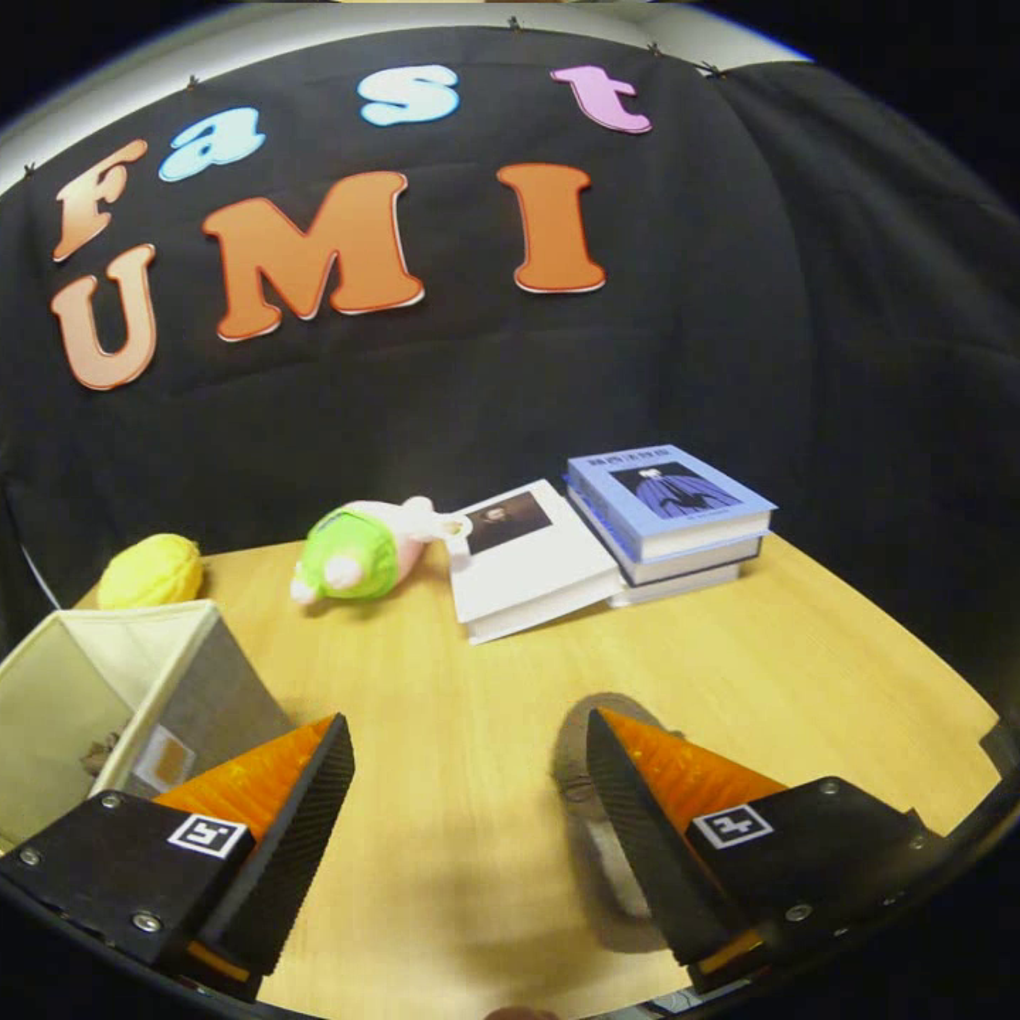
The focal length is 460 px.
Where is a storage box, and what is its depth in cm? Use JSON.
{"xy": [136, 675], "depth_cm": 27.8}
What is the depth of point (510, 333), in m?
0.671
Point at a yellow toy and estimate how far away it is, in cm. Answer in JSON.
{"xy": [155, 568], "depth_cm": 51.2}
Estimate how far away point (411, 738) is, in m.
0.325
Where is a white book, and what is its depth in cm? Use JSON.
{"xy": [533, 568], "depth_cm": 45.0}
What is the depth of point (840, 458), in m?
0.692
